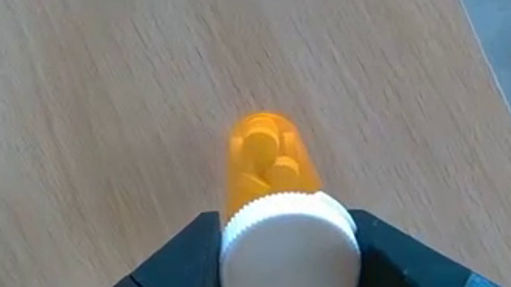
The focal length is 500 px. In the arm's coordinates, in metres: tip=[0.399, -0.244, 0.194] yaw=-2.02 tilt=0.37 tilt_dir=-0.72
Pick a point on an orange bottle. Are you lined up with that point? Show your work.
Orange bottle: pixel (264, 160)
Going straight down, the gripper lands at: (290, 231)
Offset right in the image ≈ -0.002 m
Offset up in the image ≈ 0.014 m
Image right, in the arm's axes = (cos(yaw), sin(yaw)) = (cos(-2.02), sin(-2.02)) = (-0.434, -0.901)
Image up, in the arm's axes = (-sin(yaw), cos(yaw)) = (0.901, -0.434)
Move = offset right · image right + offset up · image up = -0.002 · (-0.434, -0.901) + 0.014 · (0.901, -0.434) = (0.013, -0.004) m
New position = tip + move = (0.399, -0.244) + (0.013, -0.004) = (0.412, -0.248) m
Length of the move = √(0.013² + (-0.004)²) = 0.014 m
Lined up (within 0.02 m)? 0.014 < 0.02, so yes
